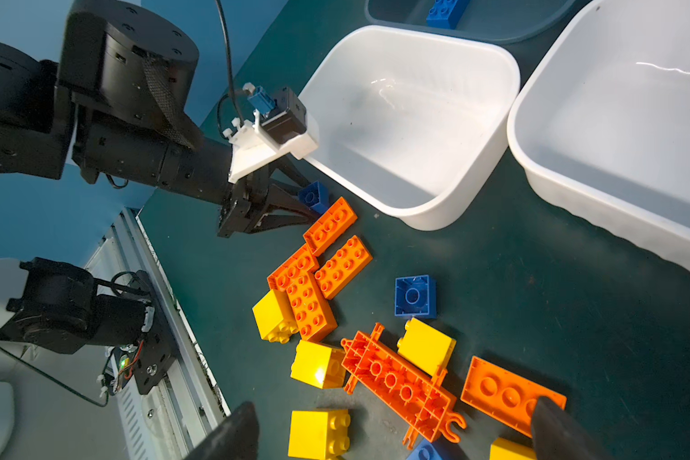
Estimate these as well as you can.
Query: If the gripper heads right from where it is now, is it moving away from the orange brick seen at 330,222?
Result: yes
Query: In this gripper-camera shot, is the small blue brick seen at 315,194 positioned more than 0.2 m from the fingertips, measured point to point?
Result: yes
